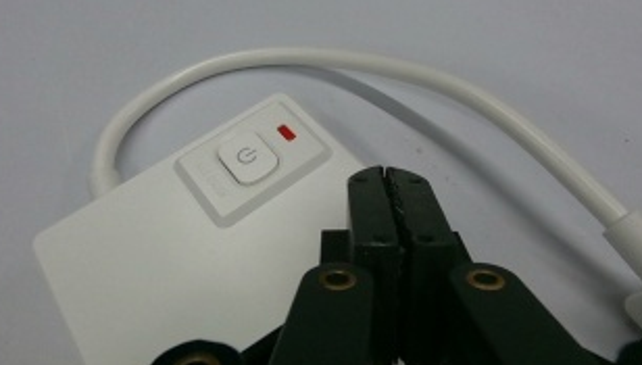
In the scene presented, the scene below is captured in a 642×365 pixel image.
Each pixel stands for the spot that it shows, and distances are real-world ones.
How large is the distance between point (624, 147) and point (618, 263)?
0.153 ft

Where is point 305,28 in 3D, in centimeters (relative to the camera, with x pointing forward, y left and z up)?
(20.1, 0.7, 6.9)

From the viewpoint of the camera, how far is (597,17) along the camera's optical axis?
19.2 centimetres

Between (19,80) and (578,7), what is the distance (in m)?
0.246

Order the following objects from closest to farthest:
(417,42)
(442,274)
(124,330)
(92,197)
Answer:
(442,274) → (124,330) → (92,197) → (417,42)

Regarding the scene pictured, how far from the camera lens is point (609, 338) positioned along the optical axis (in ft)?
0.388

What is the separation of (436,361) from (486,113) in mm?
82

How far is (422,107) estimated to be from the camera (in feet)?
0.559

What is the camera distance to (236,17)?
0.687ft

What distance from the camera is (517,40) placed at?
0.614 ft

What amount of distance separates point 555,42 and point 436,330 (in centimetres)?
15.8

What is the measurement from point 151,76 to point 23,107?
2.02 inches

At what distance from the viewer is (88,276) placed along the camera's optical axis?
0.117m

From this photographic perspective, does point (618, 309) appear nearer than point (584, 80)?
Yes

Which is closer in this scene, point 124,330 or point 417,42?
point 124,330

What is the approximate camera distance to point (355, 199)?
0.303ft

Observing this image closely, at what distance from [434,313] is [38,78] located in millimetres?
196

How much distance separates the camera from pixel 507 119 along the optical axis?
0.129m

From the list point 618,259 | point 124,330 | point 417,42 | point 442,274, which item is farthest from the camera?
point 417,42

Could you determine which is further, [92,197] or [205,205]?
[92,197]

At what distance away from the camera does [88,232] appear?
0.124 m

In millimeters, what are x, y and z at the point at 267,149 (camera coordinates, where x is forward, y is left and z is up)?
(130, 15, 10)

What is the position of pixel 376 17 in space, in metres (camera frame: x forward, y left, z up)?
(0.202, -0.025, 0.074)
